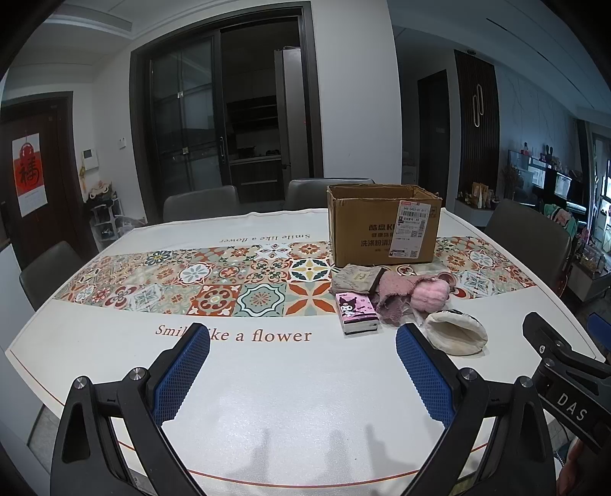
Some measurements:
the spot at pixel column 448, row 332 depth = 0.3 m
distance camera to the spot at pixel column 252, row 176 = 3.4 m
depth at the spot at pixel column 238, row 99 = 3.0 m
